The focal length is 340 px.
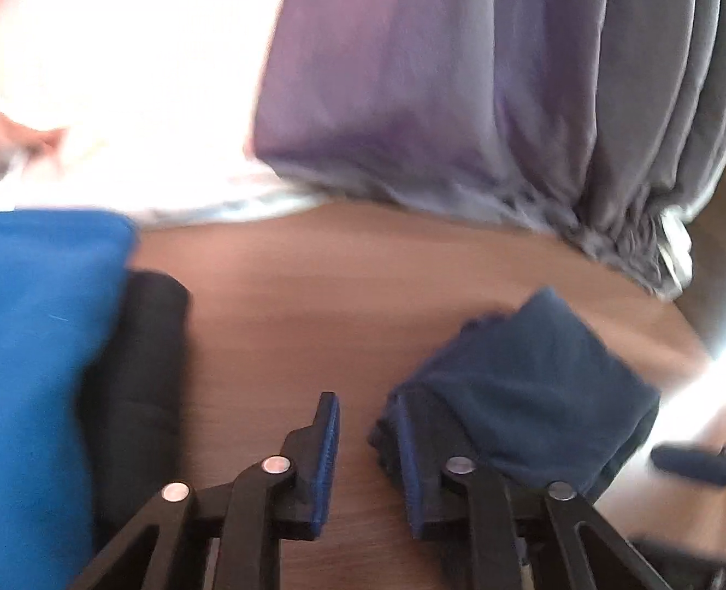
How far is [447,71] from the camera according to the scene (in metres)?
0.26

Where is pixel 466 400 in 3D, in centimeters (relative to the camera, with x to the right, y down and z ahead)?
(6.2, 6.3, 18.8)

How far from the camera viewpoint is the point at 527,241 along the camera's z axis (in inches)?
17.82

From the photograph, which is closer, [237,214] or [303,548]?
[303,548]

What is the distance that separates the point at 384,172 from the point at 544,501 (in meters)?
0.40

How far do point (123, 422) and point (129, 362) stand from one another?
36 mm

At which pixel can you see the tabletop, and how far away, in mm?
(317,296), 299 mm

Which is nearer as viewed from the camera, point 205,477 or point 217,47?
point 205,477

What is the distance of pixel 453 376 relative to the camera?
7.93 inches

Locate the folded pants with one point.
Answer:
[530,383]

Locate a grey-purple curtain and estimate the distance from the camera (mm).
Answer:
[481, 83], 286 mm

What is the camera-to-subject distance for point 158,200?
0.30 meters

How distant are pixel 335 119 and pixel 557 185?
0.37 metres

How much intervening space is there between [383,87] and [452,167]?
177 millimetres

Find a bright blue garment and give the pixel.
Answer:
[17,356]

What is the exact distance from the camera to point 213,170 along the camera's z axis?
32.6cm

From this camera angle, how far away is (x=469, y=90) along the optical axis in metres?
0.29

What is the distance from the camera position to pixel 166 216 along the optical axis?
0.30m

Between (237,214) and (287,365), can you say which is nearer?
(287,365)

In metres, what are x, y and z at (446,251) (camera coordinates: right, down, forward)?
(0.098, -0.053, 0.388)

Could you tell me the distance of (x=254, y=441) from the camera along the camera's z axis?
0.645 feet
